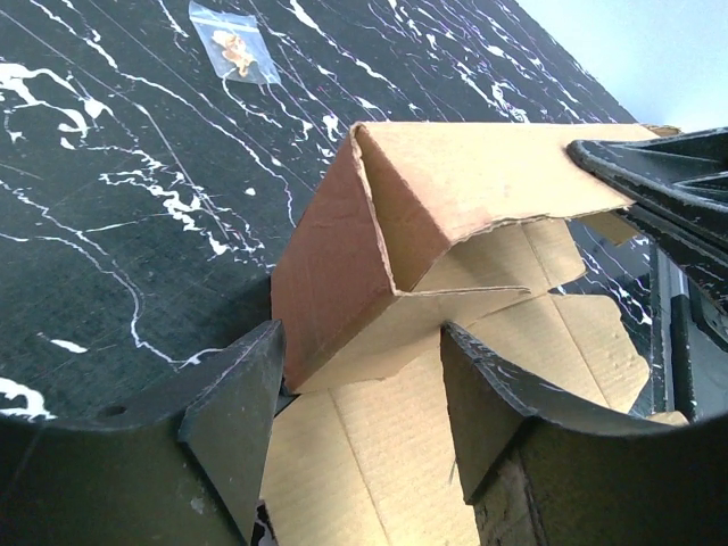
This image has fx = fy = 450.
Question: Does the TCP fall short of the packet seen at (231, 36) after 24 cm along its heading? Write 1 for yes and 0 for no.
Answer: 0

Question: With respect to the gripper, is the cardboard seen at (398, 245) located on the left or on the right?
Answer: Right

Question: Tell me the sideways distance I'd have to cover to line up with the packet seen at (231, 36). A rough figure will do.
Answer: Left by 8 cm

